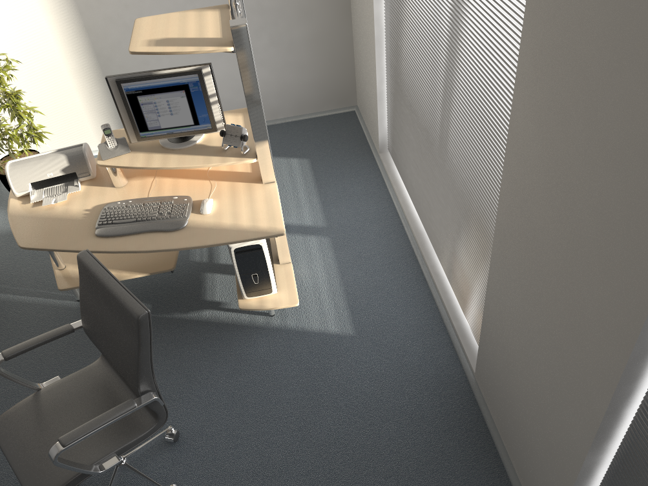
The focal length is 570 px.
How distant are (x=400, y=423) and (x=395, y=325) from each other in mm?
593

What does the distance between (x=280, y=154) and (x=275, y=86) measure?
1.94 ft

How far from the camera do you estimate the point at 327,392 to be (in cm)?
288

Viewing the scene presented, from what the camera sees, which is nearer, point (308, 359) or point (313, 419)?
point (313, 419)

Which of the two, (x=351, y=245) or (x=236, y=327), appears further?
(x=351, y=245)

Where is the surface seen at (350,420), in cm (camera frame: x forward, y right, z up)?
(275, 13, -85)

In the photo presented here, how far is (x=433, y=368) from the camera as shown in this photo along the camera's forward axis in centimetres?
292

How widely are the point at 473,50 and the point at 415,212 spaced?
63.8 inches

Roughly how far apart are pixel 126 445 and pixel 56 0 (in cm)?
322

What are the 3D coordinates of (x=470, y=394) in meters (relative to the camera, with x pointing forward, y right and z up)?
(2.79, 0.71, -0.74)

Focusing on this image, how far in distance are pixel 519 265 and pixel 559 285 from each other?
0.92 ft

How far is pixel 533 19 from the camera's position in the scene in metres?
1.58

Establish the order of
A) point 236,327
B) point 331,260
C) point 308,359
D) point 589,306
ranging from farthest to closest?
point 331,260 > point 236,327 > point 308,359 > point 589,306

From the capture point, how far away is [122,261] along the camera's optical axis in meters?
3.33

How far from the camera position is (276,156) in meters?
4.50

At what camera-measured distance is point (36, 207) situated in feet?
9.96

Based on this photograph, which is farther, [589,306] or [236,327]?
[236,327]

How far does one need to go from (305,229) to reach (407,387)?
1.36 metres

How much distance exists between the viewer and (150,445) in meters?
2.67

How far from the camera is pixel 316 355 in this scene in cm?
305

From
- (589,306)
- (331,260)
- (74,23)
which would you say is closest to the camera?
(589,306)

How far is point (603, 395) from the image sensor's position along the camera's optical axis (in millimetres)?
1579

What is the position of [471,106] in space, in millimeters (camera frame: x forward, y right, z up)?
(2343, 605, 559)
